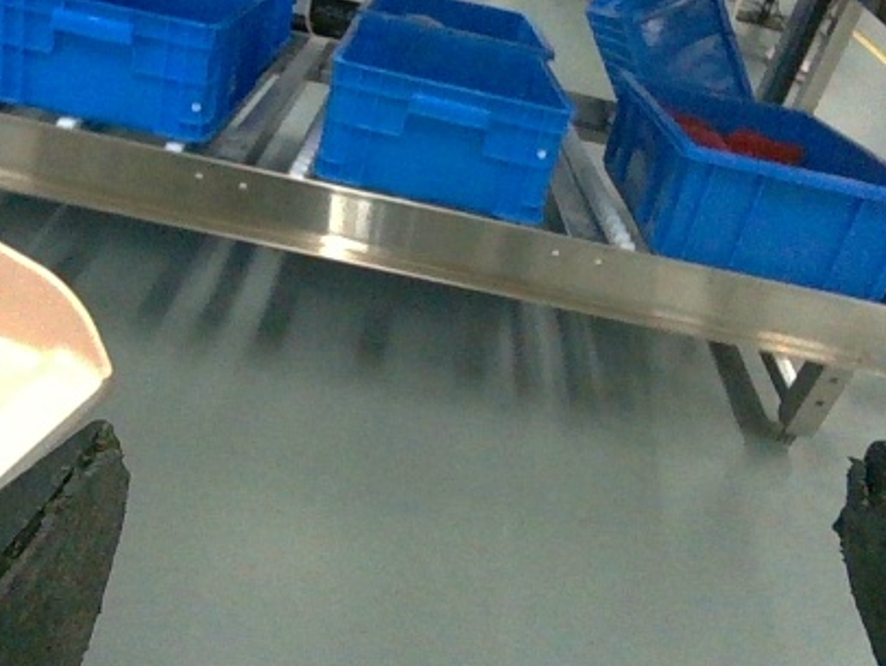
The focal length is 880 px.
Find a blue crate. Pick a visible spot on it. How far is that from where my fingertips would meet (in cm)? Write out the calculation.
Where the fingertips would meet: at (477, 461), depth ≈ 10.1 cm
Blue crate: at (446, 116), depth ≈ 111.9 cm
Forward = object depth - fingertip depth = 111.9 - 10.1 = 101.8 cm
Right of the fingertips ≈ 5.0 cm
Down from the fingertips ≈ -20.9 cm
Total distance = sqrt(forward^2 + right^2 + down^2) = sqrt(101.8^2 + 5.0^2 + (-20.9)^2) = 104.0 cm
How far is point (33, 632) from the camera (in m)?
0.083
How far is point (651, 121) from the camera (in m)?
1.287
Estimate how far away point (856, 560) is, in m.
0.110
